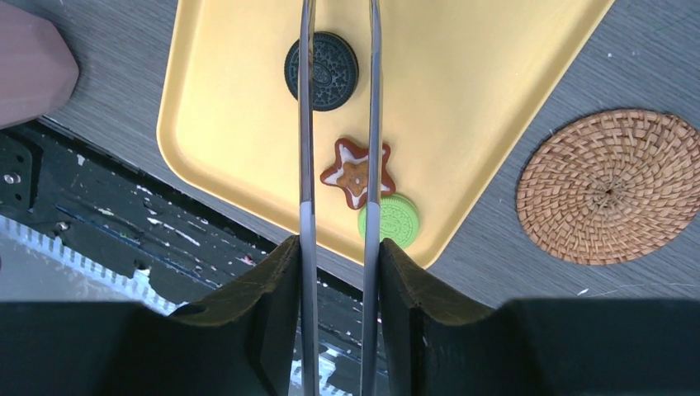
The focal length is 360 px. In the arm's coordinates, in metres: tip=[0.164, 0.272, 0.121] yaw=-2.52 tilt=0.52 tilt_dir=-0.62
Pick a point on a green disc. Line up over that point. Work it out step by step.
Green disc: at (399, 212)
Going straight down, the gripper lands at: (367, 177)
Offset right in the picture ≈ 0.022 m
Offset up in the picture ≈ -0.027 m
Picture right, in the arm's axes = (cos(yaw), sin(yaw)) = (cos(-2.52), sin(-2.52)) = (-0.813, -0.582)
Picture up, in the arm's axes = (-sin(yaw), cos(yaw)) = (0.582, -0.813)
Move = offset right * picture right + offset up * picture up = 0.022 * (-0.813, -0.582) + (-0.027) * (0.582, -0.813) = (-0.034, 0.009) m
New position = tip + move = (0.164, 0.272) + (-0.034, 0.009) = (0.130, 0.281) m
Distance to move = sqrt((-0.034)^2 + 0.009^2) = 0.035 m
Lined up to begin with (within 0.02 m)? 0.035 >= 0.02, so no
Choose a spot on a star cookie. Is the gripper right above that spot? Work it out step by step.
Star cookie: at (346, 173)
Going straight down, the gripper lands at: (367, 177)
Offset right in the picture ≈ -0.015 m
Offset up in the picture ≈ 0.002 m
Picture right, in the arm's axes = (cos(yaw), sin(yaw)) = (cos(-2.52), sin(-2.52)) = (-0.813, -0.582)
Picture up, in the arm's axes = (-sin(yaw), cos(yaw)) = (0.582, -0.813)
Move = offset right * picture right + offset up * picture up = -0.015 * (-0.813, -0.582) + 0.002 * (0.582, -0.813) = (0.013, 0.007) m
New position = tip + move = (0.164, 0.272) + (0.013, 0.007) = (0.177, 0.279) m
Distance to move = sqrt(0.013^2 + 0.007^2) = 0.015 m
Lined up (within 0.02 m)? 0.015 < 0.02, so yes
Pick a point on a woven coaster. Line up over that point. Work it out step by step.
Woven coaster: at (608, 189)
Going straight down, the gripper lands at: (367, 177)
Offset right in the picture ≈ 0.153 m
Offset up in the picture ≈ -0.003 m
Picture right, in the arm's axes = (cos(yaw), sin(yaw)) = (cos(-2.52), sin(-2.52)) = (-0.813, -0.582)
Picture up, in the arm's axes = (-sin(yaw), cos(yaw)) = (0.582, -0.813)
Move = offset right * picture right + offset up * picture up = 0.153 * (-0.813, -0.582) + (-0.003) * (0.582, -0.813) = (-0.126, -0.087) m
New position = tip + move = (0.164, 0.272) + (-0.126, -0.087) = (0.038, 0.185) m
Distance to move = sqrt((-0.126)^2 + (-0.087)^2) = 0.153 m
Lined up to begin with (within 0.02 m)? 0.153 >= 0.02, so no
